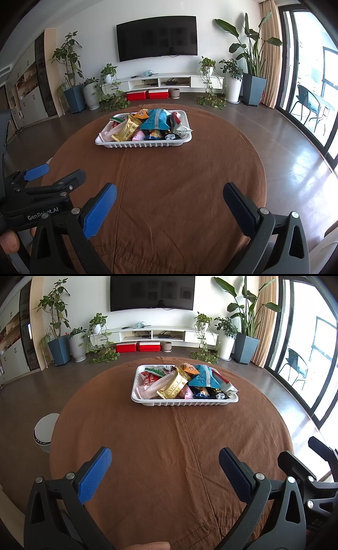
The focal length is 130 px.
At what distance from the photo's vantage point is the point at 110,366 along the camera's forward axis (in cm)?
155.1

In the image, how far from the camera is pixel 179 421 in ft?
0.915

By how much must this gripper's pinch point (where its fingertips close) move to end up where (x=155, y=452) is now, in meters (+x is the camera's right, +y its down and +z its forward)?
(-0.015, 0.038, 0.093)

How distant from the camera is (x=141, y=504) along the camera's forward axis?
0.508 ft

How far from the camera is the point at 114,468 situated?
0.195m

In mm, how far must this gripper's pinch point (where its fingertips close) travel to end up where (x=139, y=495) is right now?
106

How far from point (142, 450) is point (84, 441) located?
0.123 meters

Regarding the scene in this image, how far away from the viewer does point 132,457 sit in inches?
8.40

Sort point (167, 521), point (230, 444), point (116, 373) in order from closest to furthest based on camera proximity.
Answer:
1. point (167, 521)
2. point (230, 444)
3. point (116, 373)

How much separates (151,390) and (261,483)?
27.8cm

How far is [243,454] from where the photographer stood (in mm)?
218

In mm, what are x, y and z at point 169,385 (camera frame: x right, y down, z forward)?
(11, -58, 297)

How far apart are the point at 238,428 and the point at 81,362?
2278 mm

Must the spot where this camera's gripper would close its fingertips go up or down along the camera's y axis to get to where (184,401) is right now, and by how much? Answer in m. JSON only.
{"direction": "up", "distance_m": 0.056}

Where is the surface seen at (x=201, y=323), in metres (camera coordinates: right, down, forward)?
(0.531, -1.270, 1.517)

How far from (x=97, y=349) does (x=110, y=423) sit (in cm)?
195.9

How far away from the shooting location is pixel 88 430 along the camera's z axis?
0.246 meters

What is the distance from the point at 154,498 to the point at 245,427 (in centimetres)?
25.1

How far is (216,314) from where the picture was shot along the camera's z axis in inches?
62.74

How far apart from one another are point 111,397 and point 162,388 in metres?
0.142

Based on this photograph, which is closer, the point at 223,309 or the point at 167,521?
the point at 167,521

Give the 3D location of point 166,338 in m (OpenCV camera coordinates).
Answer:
(0.019, -1.094, 1.751)

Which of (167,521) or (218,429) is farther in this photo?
(218,429)

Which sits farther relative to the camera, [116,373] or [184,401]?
[116,373]

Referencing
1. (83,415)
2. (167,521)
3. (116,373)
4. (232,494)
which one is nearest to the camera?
(167,521)

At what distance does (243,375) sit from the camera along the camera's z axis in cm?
155.5

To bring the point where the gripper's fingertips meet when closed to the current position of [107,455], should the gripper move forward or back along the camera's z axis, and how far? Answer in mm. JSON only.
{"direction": "back", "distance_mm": 31}
